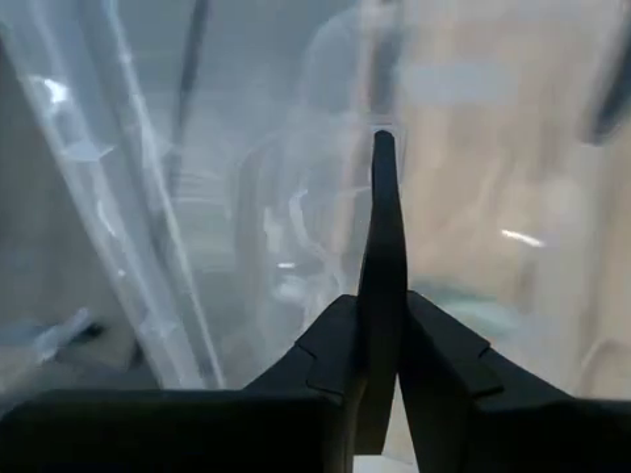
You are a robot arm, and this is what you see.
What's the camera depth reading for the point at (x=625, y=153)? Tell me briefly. About 328 mm from the camera.
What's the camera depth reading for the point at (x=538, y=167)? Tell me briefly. About 355 mm from the camera.
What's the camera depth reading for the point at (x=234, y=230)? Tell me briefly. About 504 mm from the camera.
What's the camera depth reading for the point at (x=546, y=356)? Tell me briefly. About 339 mm from the camera.
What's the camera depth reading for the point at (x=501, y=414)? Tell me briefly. About 52 mm from the camera.
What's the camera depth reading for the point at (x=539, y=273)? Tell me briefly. About 347 mm from the camera.
